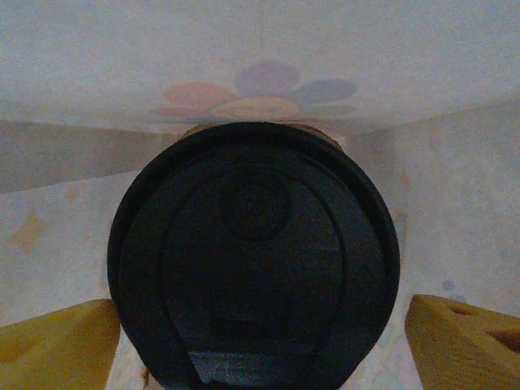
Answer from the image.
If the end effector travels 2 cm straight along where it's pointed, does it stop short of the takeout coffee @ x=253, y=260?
No.
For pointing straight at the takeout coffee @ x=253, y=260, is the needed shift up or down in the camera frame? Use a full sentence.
From the wrist cam's viewpoint, getting the tool on the takeout coffee @ x=253, y=260 means going up.
